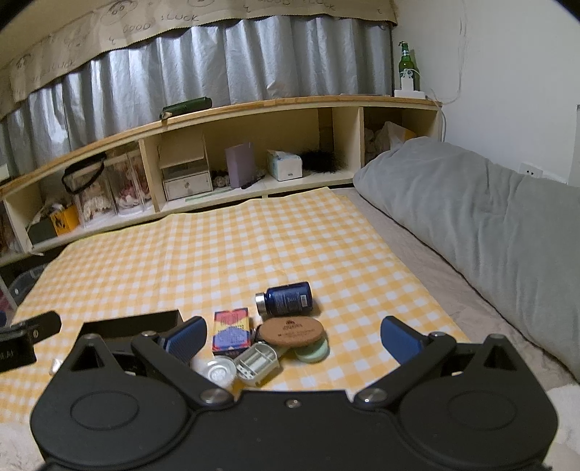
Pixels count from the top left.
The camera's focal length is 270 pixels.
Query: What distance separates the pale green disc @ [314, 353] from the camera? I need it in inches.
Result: approximately 14.4 in
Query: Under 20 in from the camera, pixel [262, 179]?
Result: no
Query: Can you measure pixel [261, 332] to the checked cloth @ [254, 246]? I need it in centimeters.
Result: approximately 28.7 cm
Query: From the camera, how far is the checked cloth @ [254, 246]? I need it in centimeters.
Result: approximately 63.8 cm
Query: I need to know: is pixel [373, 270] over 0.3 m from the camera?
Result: yes
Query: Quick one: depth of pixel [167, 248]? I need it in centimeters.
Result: approximately 64.6 cm
